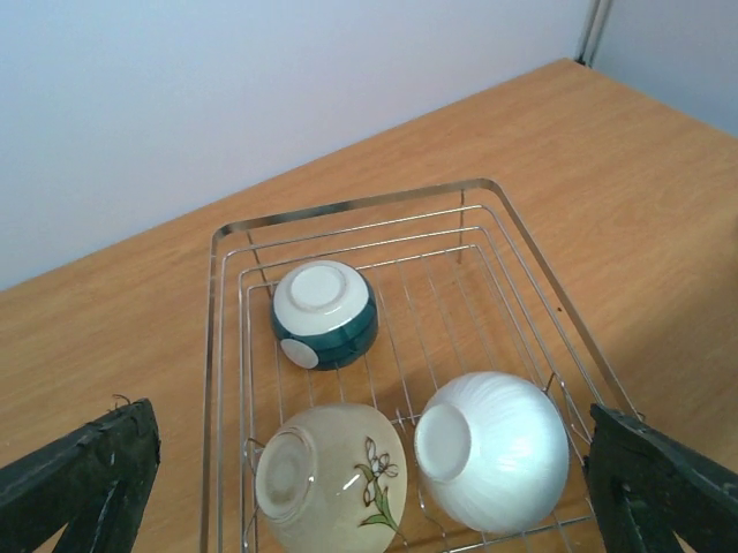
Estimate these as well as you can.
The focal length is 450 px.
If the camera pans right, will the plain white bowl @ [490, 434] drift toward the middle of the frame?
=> Yes.
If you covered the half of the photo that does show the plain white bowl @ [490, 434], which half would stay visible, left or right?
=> Left.
